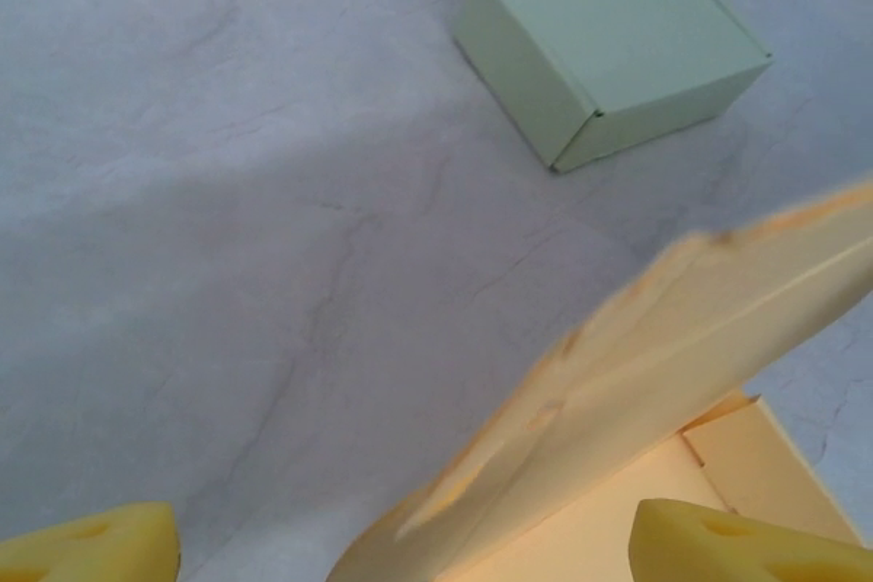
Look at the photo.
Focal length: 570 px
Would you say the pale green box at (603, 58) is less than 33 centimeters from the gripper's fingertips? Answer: yes
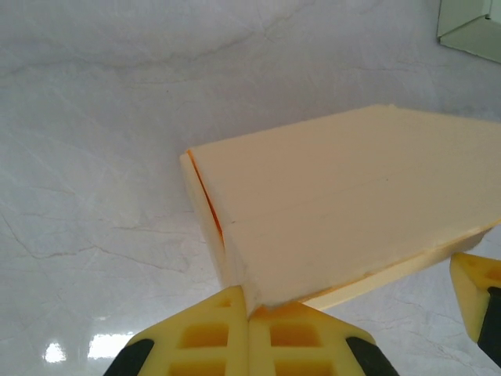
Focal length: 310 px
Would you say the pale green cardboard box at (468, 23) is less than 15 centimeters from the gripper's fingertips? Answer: no
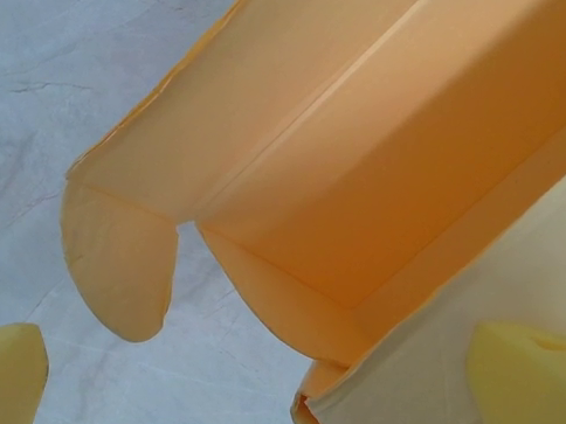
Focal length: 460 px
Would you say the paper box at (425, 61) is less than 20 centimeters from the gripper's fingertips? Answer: yes
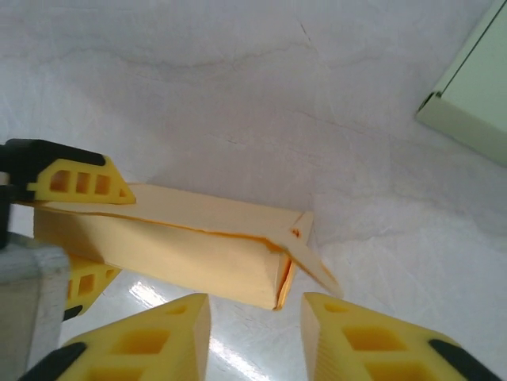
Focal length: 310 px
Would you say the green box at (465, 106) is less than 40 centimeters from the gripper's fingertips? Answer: yes
